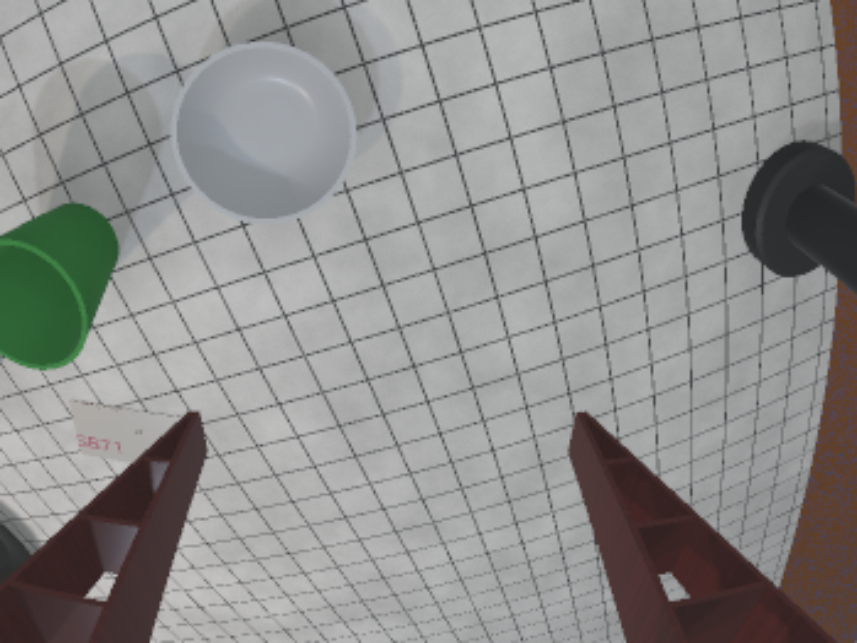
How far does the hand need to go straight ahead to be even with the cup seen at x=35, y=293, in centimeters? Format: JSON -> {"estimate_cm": 14}
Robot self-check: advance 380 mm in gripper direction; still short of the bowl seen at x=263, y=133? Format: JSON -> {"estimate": false}
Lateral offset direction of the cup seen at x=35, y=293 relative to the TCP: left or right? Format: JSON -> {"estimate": "left"}
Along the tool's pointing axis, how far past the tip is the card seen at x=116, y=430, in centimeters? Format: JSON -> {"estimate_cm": 18}
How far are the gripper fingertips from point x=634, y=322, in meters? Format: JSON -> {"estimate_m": 0.26}
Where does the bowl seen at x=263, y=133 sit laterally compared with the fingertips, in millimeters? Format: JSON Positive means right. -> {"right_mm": -64}
